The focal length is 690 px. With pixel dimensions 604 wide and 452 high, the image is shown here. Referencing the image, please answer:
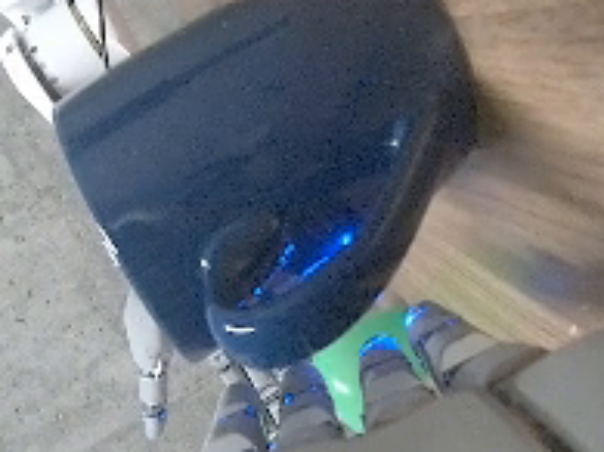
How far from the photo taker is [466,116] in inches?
7.92

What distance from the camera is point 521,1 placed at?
156mm

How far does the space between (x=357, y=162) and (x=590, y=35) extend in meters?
0.058

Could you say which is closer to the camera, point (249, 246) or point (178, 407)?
point (249, 246)

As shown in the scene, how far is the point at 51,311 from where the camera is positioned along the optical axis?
1011mm

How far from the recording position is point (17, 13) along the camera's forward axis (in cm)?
48.4

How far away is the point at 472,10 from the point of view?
0.179 m

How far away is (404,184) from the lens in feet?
0.564

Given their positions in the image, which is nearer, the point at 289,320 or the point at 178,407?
the point at 289,320

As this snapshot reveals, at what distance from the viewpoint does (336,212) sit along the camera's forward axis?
0.172m

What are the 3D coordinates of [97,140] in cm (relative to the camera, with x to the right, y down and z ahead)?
(-5.1, -1.9, 17.2)

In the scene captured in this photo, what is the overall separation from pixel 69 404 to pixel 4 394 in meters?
0.097

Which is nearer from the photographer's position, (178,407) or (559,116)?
(559,116)

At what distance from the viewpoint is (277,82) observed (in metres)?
0.176

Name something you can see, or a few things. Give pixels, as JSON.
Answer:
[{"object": "white knuckles", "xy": [456, 354]}]

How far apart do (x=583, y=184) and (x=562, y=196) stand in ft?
0.042

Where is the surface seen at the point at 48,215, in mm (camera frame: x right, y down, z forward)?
(-364, -12, 978)

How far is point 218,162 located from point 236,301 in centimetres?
3.4
